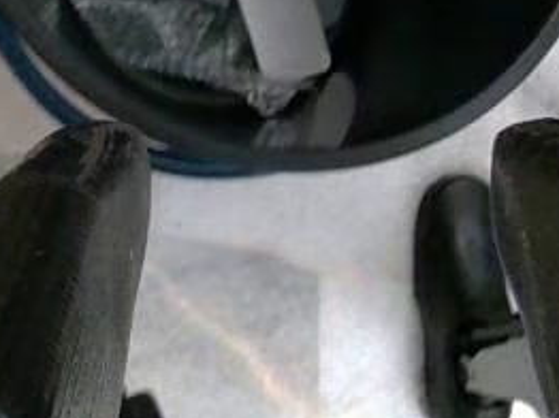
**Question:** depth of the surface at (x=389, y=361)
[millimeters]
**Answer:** ~657 millimeters

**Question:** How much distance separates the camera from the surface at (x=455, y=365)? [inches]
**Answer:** ~25.3 inches

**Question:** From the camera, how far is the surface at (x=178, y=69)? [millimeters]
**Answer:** ~564 millimeters

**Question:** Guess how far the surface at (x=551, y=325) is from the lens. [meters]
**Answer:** ~0.089 meters

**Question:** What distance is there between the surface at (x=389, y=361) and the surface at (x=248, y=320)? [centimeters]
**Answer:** ~10.9 centimeters

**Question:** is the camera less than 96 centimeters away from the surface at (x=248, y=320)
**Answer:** yes

